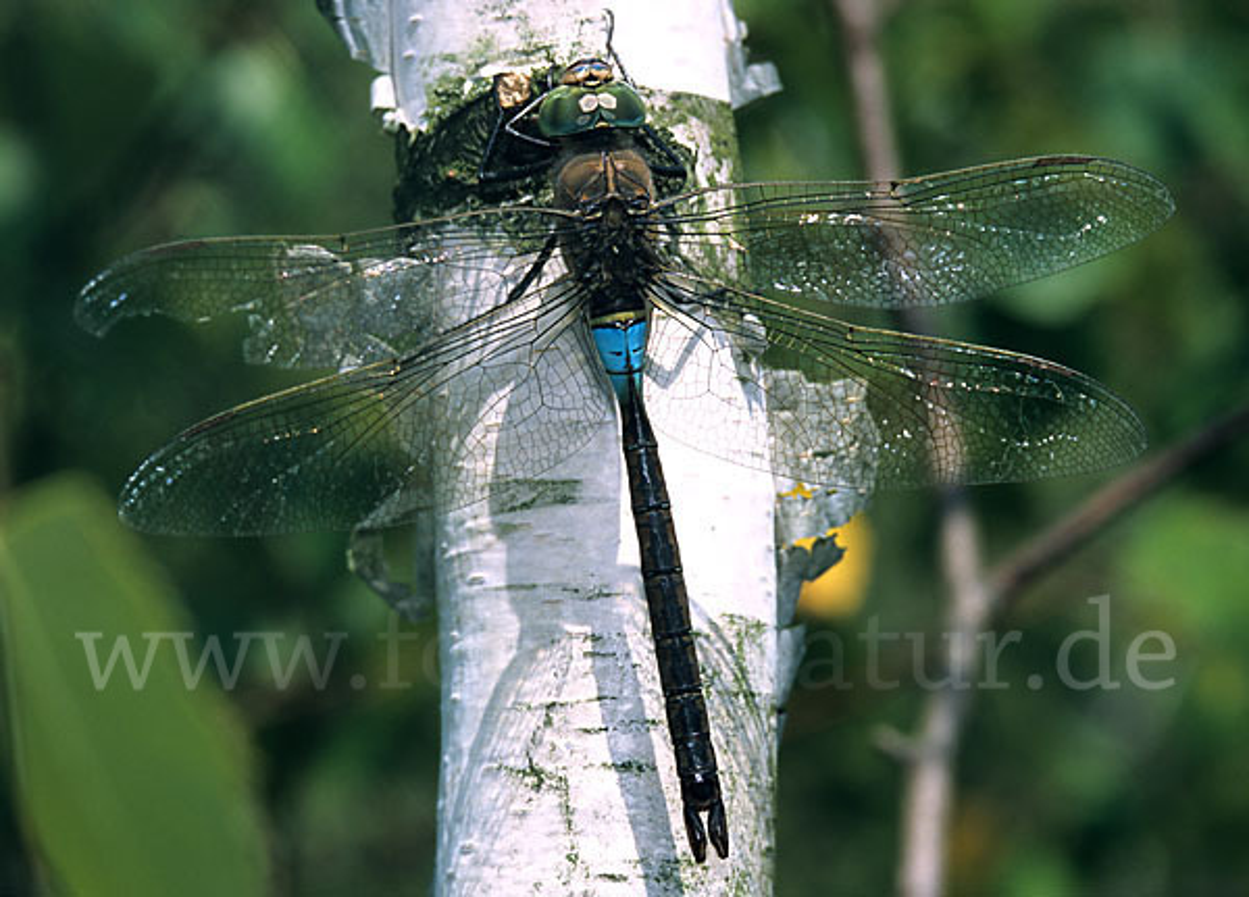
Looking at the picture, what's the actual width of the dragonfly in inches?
3.9 inches
